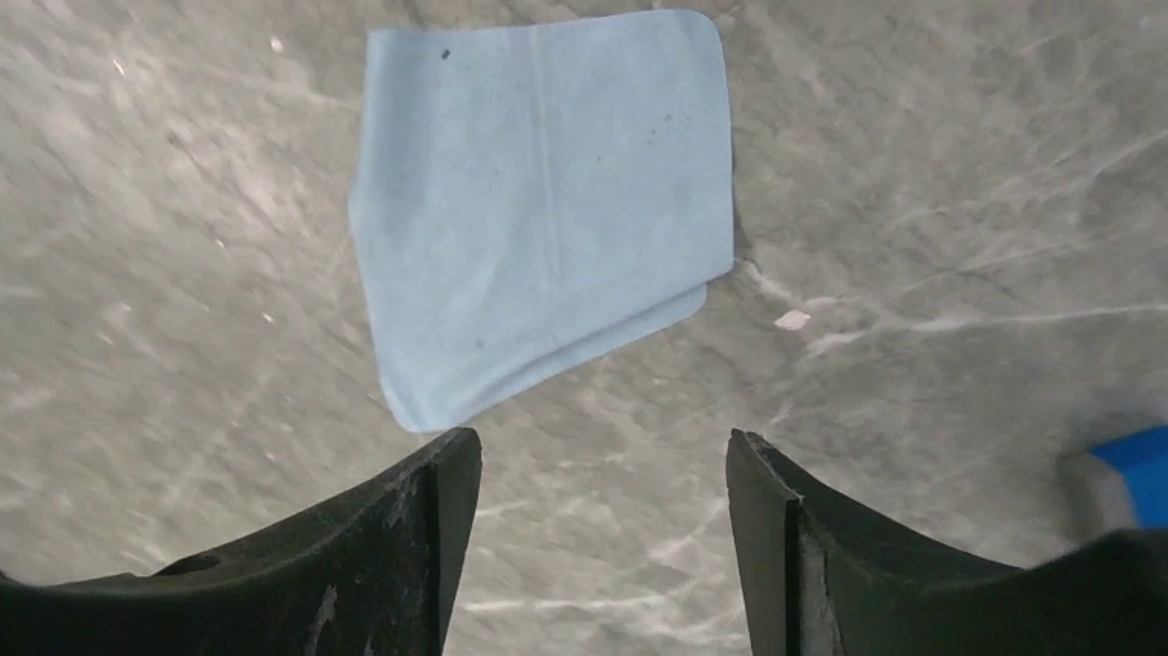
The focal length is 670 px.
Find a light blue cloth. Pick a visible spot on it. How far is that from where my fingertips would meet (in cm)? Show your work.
Where the fingertips would meet: at (602, 448), depth ≈ 14.9 cm
Light blue cloth: at (541, 198), depth ≈ 23.4 cm
Ahead = object depth − fingertip depth = 23.4 − 14.9 = 8.5 cm
Right of the fingertips ≈ -2.5 cm
Down from the fingertips ≈ -7.7 cm
Straight-line distance = √(ahead² + right² + down²) = √(8.5² + (-2.5)² + (-7.7)²) = 11.7 cm
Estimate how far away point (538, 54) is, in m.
0.222
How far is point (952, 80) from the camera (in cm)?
22.0
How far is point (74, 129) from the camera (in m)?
0.233
